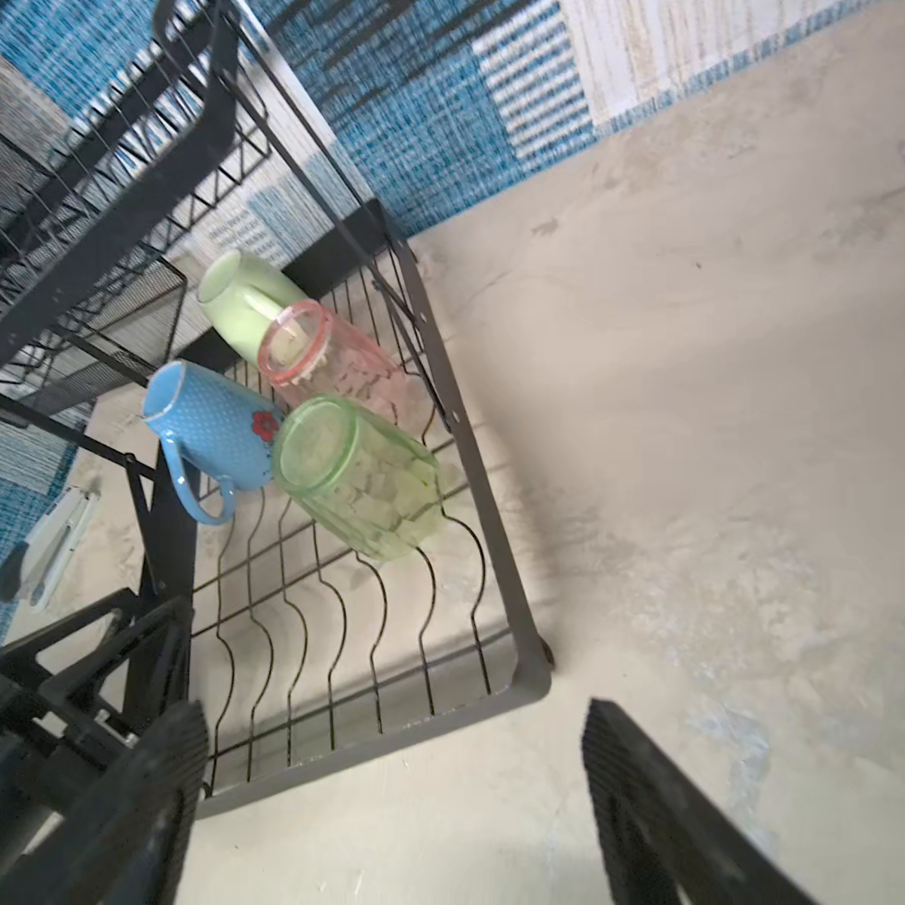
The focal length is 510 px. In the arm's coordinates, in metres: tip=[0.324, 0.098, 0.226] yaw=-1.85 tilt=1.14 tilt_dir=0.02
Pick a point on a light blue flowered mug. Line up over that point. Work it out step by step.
Light blue flowered mug: pixel (216, 425)
Spot straight below the gripper: (636, 788)
Offset right in the picture ≈ -0.243 m
Offset up in the picture ≈ 0.230 m
Picture right, in the arm's axes = (cos(yaw), sin(yaw)) = (cos(-1.85), sin(-1.85)) = (-0.276, -0.961)
Picture up, in the arm's axes = (-sin(yaw), cos(yaw)) = (0.961, -0.276)
Move = offset right * picture right + offset up * picture up = -0.243 * (-0.276, -0.961) + 0.230 * (0.961, -0.276) = (0.288, 0.170) m
Target = tip + move = (0.324, 0.098) + (0.288, 0.170) = (0.612, 0.268) m
Length of the move = sqrt(0.288^2 + 0.170^2) = 0.334 m
Already lined up (within 0.02 m)? 0.334 >= 0.02, so no
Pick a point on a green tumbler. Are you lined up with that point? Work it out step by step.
Green tumbler: pixel (352, 469)
Spot straight below the gripper: (636, 788)
Offset right in the picture ≈ -0.097 m
Offset up in the picture ≈ 0.141 m
Picture right, in the arm's axes = (cos(yaw), sin(yaw)) = (cos(-1.85), sin(-1.85)) = (-0.276, -0.961)
Picture up, in the arm's axes = (-sin(yaw), cos(yaw)) = (0.961, -0.276)
Move = offset right * picture right + offset up * picture up = -0.097 * (-0.276, -0.961) + 0.141 * (0.961, -0.276) = (0.162, 0.054) m
Target = tip + move = (0.324, 0.098) + (0.162, 0.054) = (0.486, 0.152) m
Length of the move = sqrt(0.162^2 + 0.054^2) = 0.171 m
Lined up (within 0.02 m)? 0.171 >= 0.02, so no
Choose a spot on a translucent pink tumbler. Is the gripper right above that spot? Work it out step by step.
Translucent pink tumbler: pixel (317, 356)
Spot straight below the gripper: (636, 788)
Offset right in the picture ≈ -0.127 m
Offset up in the picture ≈ 0.231 m
Picture right, in the arm's axes = (cos(yaw), sin(yaw)) = (cos(-1.85), sin(-1.85)) = (-0.276, -0.961)
Picture up, in the arm's axes = (-sin(yaw), cos(yaw)) = (0.961, -0.276)
Move = offset right * picture right + offset up * picture up = -0.127 * (-0.276, -0.961) + 0.231 * (0.961, -0.276) = (0.257, 0.058) m
Target = tip + move = (0.324, 0.098) + (0.257, 0.058) = (0.581, 0.156) m
Length of the move = sqrt(0.257^2 + 0.058^2) = 0.263 m
Lined up (within 0.02 m)? 0.263 >= 0.02, so no
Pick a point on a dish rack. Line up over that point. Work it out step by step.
Dish rack: pixel (337, 658)
Spot straight below the gripper: (636, 788)
Offset right in the picture ≈ -0.175 m
Offset up in the picture ≈ 0.073 m
Picture right, in the arm's axes = (cos(yaw), sin(yaw)) = (cos(-1.85), sin(-1.85)) = (-0.276, -0.961)
Picture up, in the arm's axes = (-sin(yaw), cos(yaw)) = (0.961, -0.276)
Move = offset right * picture right + offset up * picture up = -0.175 * (-0.276, -0.961) + 0.073 * (0.961, -0.276) = (0.118, 0.148) m
Target = tip + move = (0.324, 0.098) + (0.118, 0.148) = (0.442, 0.246) m
Length of the move = sqrt(0.118^2 + 0.148^2) = 0.189 m
Already lined up (within 0.02 m)? 0.189 >= 0.02, so no
